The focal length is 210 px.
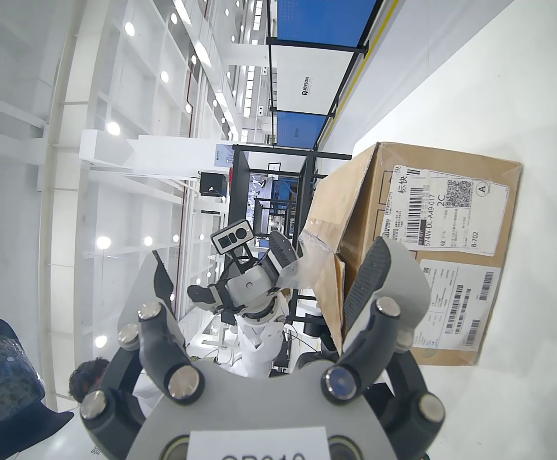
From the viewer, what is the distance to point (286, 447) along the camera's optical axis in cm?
4.6

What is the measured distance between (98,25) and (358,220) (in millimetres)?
4914

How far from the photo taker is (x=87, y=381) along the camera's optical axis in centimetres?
89.3

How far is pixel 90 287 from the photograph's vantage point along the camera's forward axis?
3.63 meters

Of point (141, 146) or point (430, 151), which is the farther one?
point (141, 146)

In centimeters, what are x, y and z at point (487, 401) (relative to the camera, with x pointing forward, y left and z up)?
(20.9, -23.8, -19.0)

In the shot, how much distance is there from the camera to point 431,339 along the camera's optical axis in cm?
22.6

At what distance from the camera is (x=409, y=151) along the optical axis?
0.20 m

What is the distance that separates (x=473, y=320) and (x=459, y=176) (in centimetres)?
15.9

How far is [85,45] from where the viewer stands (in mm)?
2841

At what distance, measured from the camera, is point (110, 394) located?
0.06m

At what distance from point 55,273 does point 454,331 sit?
475.6 cm

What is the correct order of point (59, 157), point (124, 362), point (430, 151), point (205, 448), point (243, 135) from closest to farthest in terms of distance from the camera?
point (205, 448) → point (124, 362) → point (430, 151) → point (59, 157) → point (243, 135)

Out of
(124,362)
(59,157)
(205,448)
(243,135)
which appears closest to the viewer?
(205,448)

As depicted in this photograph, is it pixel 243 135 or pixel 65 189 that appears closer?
pixel 65 189

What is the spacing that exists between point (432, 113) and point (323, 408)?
464mm

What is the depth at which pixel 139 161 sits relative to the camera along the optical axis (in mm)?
3785

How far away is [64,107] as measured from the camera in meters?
2.98

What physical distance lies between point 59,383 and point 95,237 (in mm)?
2421

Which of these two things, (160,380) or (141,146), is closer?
(160,380)

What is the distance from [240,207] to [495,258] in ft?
3.10

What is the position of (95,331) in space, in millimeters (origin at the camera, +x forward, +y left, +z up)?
(3689, 3221, -1825)

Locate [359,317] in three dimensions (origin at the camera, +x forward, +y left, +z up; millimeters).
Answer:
(78, -32, -33)
